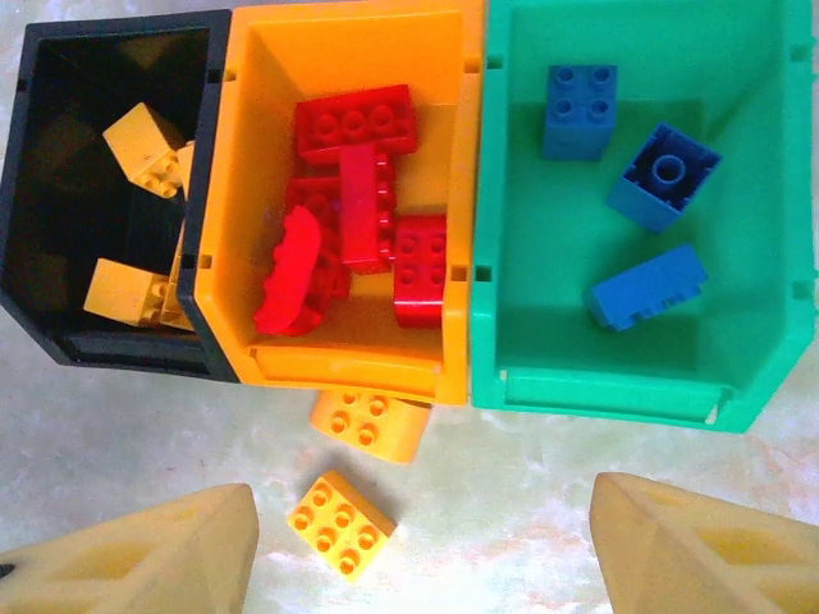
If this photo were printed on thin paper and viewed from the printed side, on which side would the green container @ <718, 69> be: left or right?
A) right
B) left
A
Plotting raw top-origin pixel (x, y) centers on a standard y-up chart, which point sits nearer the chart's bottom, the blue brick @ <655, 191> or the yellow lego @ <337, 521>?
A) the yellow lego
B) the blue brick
B
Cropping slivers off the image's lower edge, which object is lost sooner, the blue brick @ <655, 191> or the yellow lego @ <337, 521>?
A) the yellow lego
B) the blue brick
A
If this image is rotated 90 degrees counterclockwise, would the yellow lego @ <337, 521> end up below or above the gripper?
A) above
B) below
B
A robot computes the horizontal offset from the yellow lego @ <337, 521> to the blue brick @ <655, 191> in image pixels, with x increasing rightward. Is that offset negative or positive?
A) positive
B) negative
A
